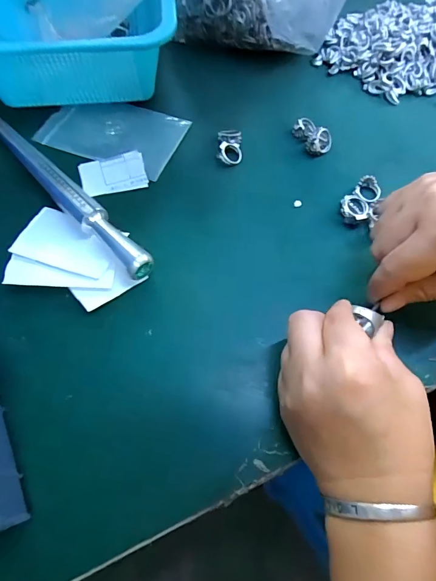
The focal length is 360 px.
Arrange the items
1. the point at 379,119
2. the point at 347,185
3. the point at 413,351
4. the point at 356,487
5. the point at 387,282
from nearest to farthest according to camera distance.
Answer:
the point at 356,487, the point at 387,282, the point at 413,351, the point at 347,185, the point at 379,119

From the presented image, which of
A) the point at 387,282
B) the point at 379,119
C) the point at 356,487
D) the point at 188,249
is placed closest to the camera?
the point at 356,487

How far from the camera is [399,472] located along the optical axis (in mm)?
171

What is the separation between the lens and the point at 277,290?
0.909 feet

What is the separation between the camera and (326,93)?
14.73 inches

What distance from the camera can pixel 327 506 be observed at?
18.7cm

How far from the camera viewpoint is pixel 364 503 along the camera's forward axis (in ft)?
0.566

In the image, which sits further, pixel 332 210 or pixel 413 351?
pixel 332 210

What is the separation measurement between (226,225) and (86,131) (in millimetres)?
166

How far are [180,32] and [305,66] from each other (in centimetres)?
14.4

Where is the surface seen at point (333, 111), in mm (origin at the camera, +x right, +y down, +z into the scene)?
(119, -184, 369)

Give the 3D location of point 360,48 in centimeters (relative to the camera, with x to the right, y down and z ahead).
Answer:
(14.9, -25.4, 37.6)

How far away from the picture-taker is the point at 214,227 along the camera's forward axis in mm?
304

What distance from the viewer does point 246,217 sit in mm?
306

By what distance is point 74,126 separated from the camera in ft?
1.115

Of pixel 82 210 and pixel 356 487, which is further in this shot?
pixel 82 210

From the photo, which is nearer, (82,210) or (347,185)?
(82,210)

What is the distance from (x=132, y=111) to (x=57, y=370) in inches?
10.10

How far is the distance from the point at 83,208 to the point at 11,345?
0.366 feet

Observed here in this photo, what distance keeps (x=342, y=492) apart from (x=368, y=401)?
0.165ft

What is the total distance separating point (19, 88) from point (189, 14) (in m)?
0.190

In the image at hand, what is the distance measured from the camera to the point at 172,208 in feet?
1.006

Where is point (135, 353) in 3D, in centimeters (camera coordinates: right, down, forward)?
(-6.0, 4.6, 26.1)
